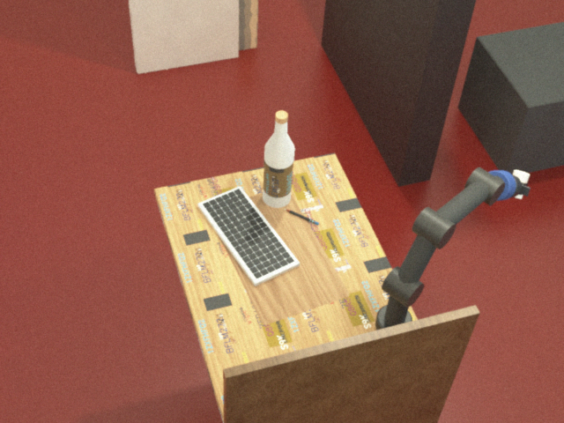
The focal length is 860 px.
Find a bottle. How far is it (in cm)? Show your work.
Position in the image: (278, 165)
Edges: (265, 158), (293, 160)
Apparent span = √((293 − 265)² + (160 − 158)²) = 28 px
Physical span ≈ 7.2 cm
Distance from the camera = focal length × physical span ÷ apparent span = 860 × 7.2 ÷ 28 = 221.1 cm
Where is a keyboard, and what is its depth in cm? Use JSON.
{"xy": [248, 235], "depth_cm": 221.3}
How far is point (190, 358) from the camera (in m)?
2.798
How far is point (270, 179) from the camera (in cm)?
222.8
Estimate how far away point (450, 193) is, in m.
3.329
